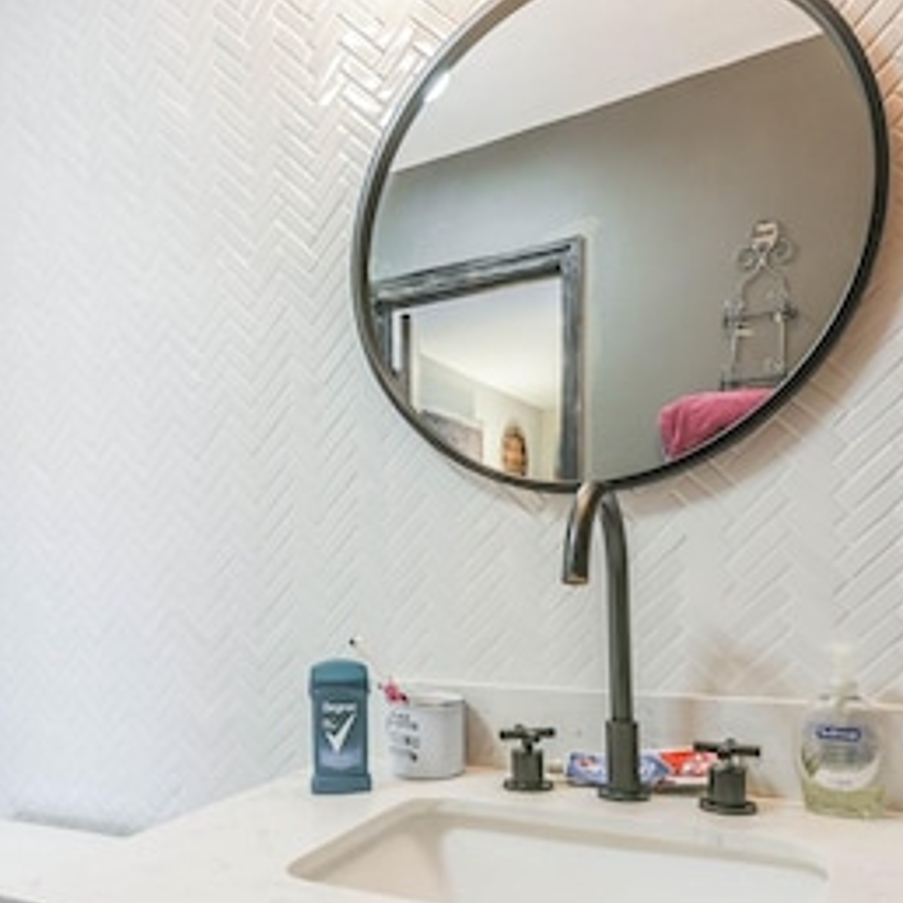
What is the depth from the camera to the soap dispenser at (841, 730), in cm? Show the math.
Edge pixels: (836, 643), (843, 816)
Physical span across the view ≈ 16.6 cm
Span in pixels = √((843 − 836)² + (816 − 643)²) = 173 px
Focal length ≈ 880 px
Distance from the camera = focal length × physical span / span in pixels = 880 × 16.6 / 173 = 84.4 cm
